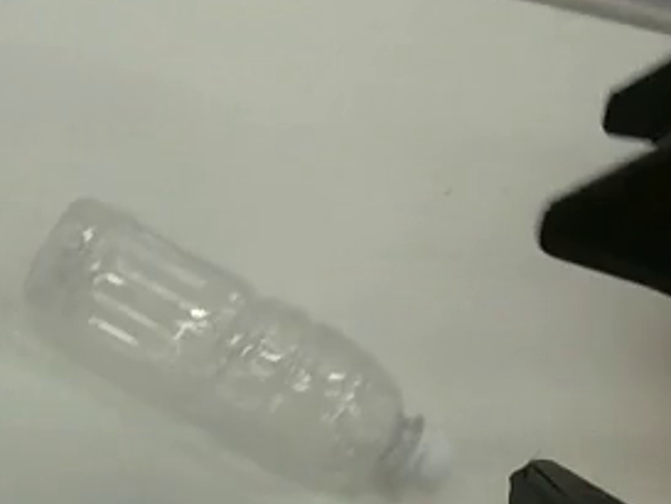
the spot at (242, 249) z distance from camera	514 millimetres
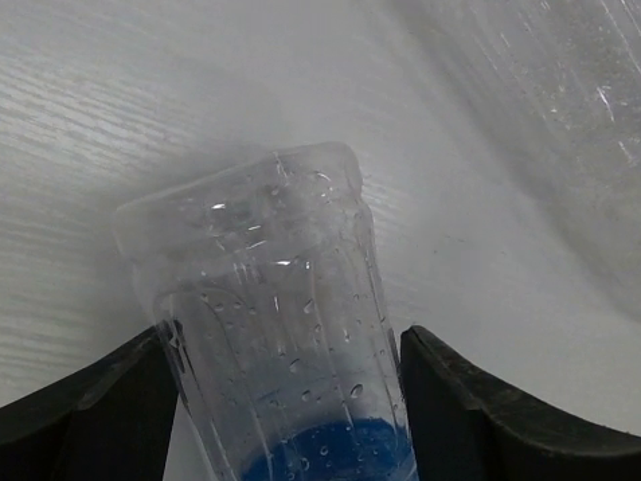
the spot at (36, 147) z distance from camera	152 millimetres
